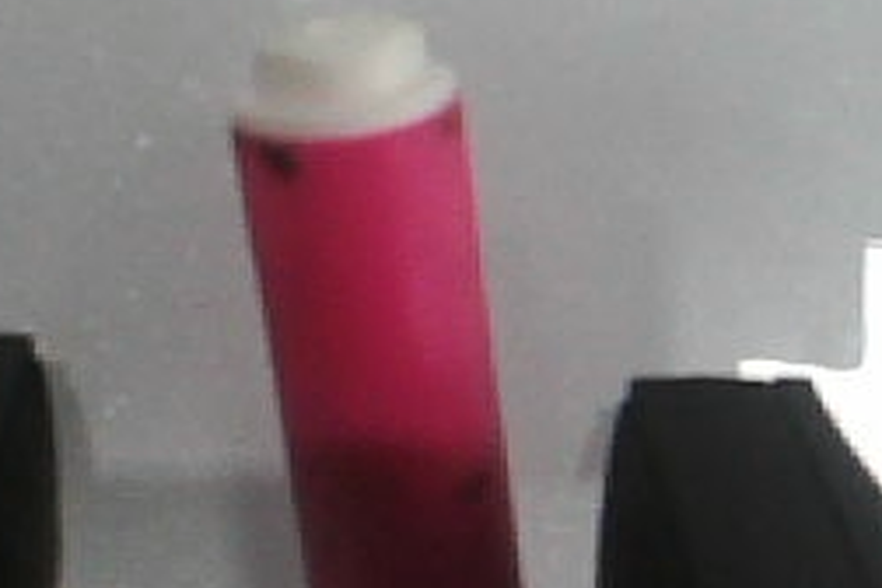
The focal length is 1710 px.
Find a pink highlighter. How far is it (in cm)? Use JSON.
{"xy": [351, 124], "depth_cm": 11.0}
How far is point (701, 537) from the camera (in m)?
0.096
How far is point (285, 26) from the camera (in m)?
0.118
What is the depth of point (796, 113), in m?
0.123
